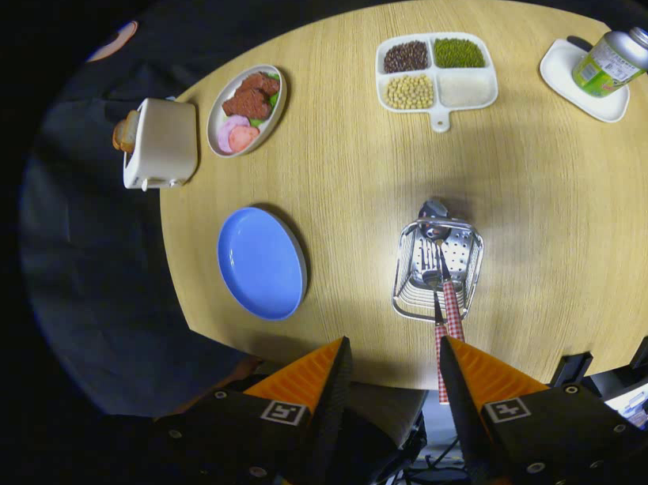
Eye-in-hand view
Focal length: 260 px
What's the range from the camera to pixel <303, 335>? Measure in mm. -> 449 millimeters
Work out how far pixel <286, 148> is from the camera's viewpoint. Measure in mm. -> 390 millimeters
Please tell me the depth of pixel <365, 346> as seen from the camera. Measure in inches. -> 15.0 inches
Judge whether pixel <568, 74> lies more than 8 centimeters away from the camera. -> Yes
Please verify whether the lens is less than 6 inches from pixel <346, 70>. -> No
